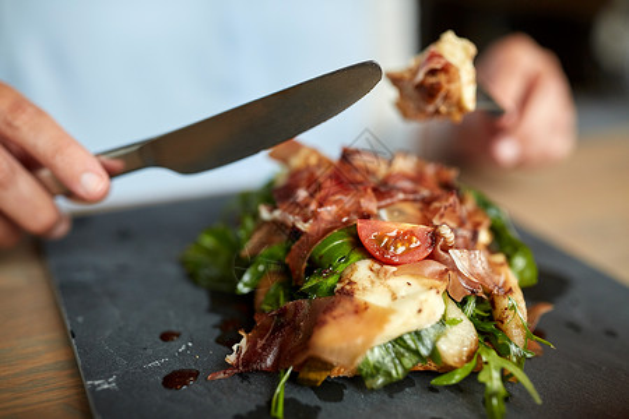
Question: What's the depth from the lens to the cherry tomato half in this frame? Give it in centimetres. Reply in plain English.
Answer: The camera's distance to the cherry tomato half comes out to 29.6 centimeters.

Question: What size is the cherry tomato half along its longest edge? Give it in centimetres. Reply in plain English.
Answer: The maximum extent of the cherry tomato half is roughly 2.8 centimeters.

